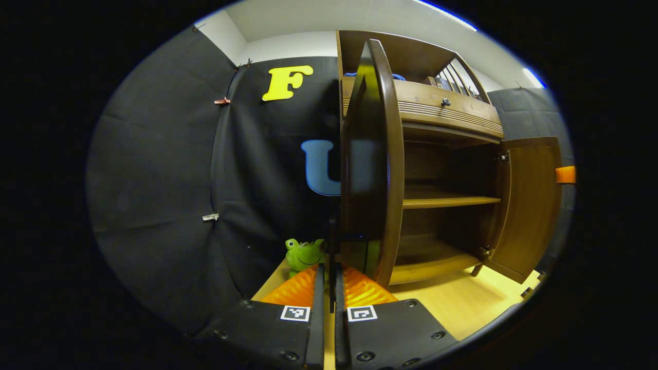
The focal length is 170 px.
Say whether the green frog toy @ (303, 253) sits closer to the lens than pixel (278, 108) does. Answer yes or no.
Yes.

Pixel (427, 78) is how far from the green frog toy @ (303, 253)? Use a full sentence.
Between the green frog toy @ (303, 253) and pixel (427, 78), the distance is 106.8 cm.

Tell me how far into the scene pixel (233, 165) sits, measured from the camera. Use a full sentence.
Pixel (233, 165) sits 79.5 cm from the camera.

